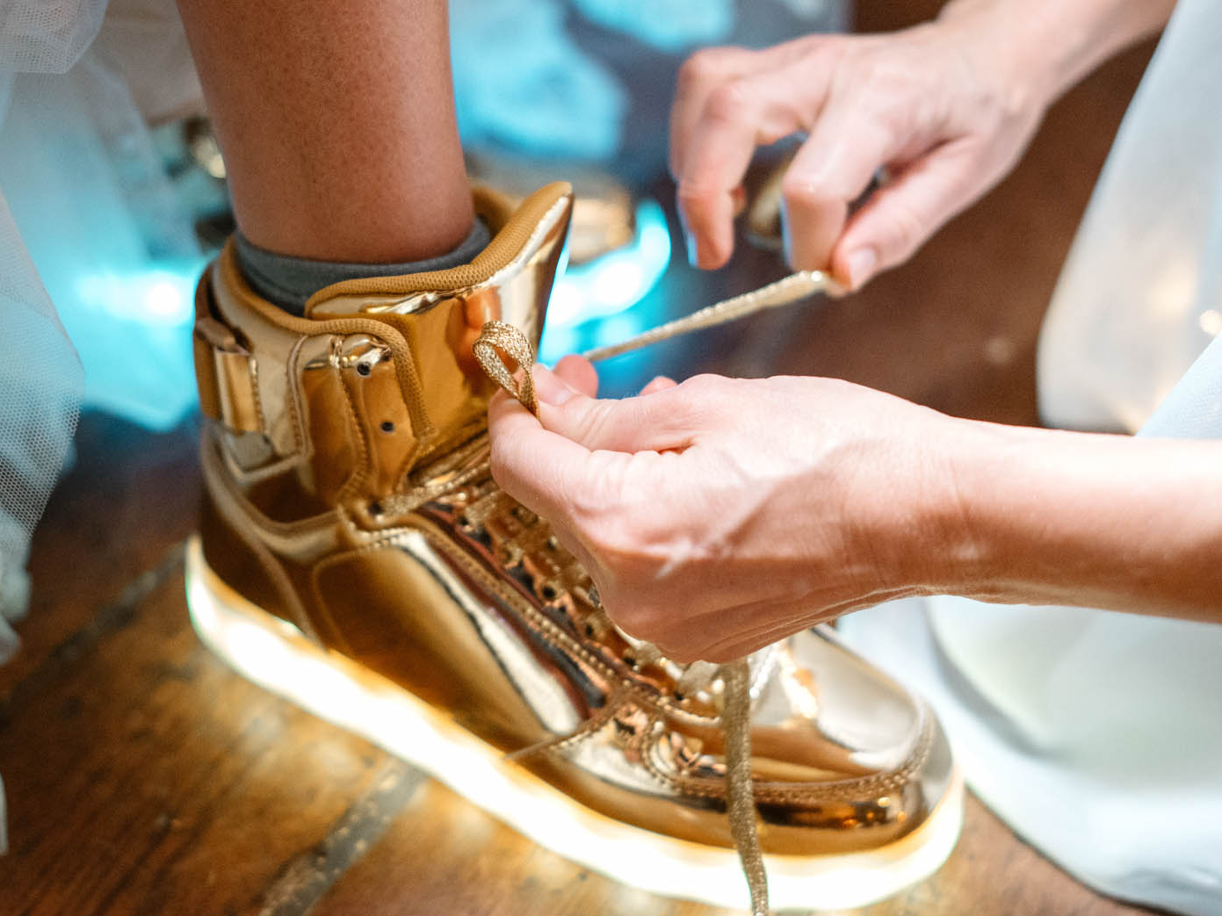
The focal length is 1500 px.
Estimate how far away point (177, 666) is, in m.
0.572
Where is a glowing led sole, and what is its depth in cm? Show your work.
Position in the image: (530, 795)
Endpoints: (194, 623), (892, 894)
Size in the image = sqrt((892 - 194)^2 + (894 - 623)^2) = 749 px
Real size: about 25.9 cm
Distance from the camera = focal length * real size / size in the image = 1500 * 25.9 / 749 = 51.9 cm
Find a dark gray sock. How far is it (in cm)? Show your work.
Position in the image: (326, 273)
Endpoints: (247, 277), (488, 244)
Size in the image = sqrt((488 - 247)^2 + (277 - 244)^2) = 243 px
Real size: about 7.9 cm
Distance from the camera = focal length * real size / size in the image = 1500 * 7.9 / 243 = 48.8 cm
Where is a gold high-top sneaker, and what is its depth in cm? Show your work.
Position in the image: (510, 610)
Endpoints: (194, 341), (885, 894)
Size in the image = sqrt((885 - 194)^2 + (894 - 341)^2) = 885 px
Real size: about 29.1 cm
Distance from the camera = focal length * real size / size in the image = 1500 * 29.1 / 885 = 49.3 cm
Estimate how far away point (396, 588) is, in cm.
49.5
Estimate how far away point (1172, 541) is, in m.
0.360
